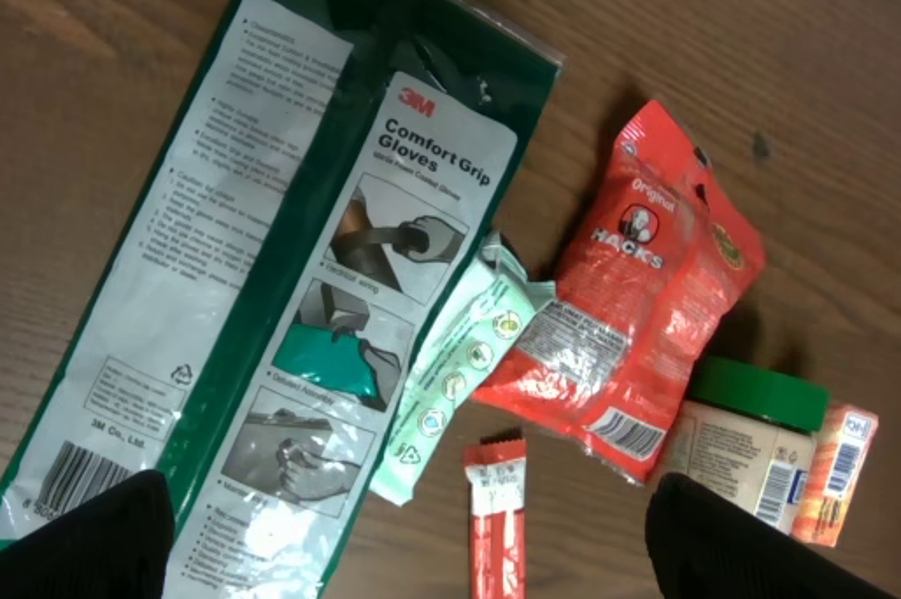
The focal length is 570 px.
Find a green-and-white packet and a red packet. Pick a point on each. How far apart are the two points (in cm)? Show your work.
Green-and-white packet: at (493, 303), depth ≈ 25.5 cm
Red packet: at (496, 459), depth ≈ 28.6 cm
Gap in the image plane ≈ 7.9 cm
Depth gap = 28.6 - 25.5 = 3.1 cm
Total distance = √(gap in the image plane² + depth gap²) = √(7.9² + 3.1²) = 8.5 cm
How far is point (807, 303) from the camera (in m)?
0.34
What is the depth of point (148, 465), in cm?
22.5
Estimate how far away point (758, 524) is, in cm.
7.3
